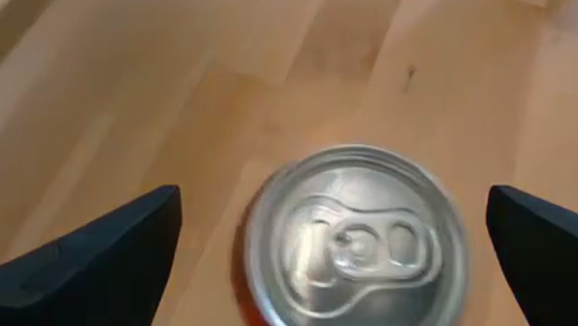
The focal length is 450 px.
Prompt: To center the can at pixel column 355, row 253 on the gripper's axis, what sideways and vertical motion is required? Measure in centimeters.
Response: right: 2, then down: 8

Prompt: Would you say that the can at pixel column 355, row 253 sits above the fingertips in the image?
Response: no

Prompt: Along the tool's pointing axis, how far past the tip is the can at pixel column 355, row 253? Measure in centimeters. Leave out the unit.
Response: 10

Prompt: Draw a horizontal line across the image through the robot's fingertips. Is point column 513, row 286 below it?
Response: yes

